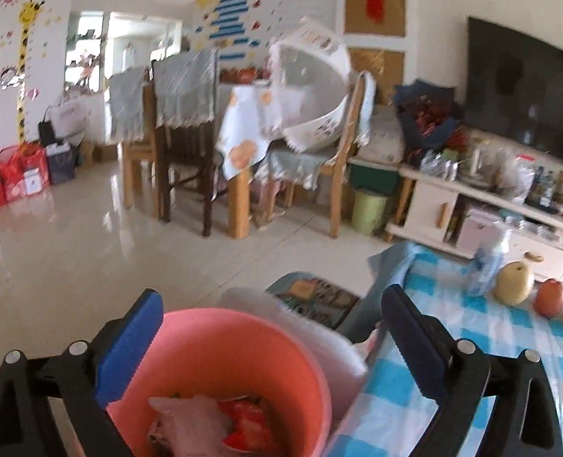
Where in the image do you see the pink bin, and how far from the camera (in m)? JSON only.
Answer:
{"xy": [231, 393], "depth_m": 0.309}

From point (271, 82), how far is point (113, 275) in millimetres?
1110

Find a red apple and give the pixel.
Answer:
(549, 299)

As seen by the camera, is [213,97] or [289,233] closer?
[213,97]

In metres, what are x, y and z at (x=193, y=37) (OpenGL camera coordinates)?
(-0.848, 1.847, -2.062)

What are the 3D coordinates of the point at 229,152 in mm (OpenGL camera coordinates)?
(-235, 343, -1174)

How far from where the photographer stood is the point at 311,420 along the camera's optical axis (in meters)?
0.203

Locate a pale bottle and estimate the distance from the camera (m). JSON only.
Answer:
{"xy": [487, 260], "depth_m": 0.361}

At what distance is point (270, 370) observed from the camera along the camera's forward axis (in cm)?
26.6

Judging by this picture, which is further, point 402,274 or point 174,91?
point 174,91

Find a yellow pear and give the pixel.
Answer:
(515, 283)

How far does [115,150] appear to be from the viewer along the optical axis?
285.3 centimetres

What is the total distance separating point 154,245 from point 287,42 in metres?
1.178

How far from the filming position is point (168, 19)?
302.3 cm

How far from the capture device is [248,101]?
111.6cm

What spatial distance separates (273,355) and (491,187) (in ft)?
4.783

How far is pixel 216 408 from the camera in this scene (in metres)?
0.296

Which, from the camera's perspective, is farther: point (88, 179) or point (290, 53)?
point (88, 179)

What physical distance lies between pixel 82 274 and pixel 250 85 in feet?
4.259

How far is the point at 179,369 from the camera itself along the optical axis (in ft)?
0.909

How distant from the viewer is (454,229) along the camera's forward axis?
4.200ft
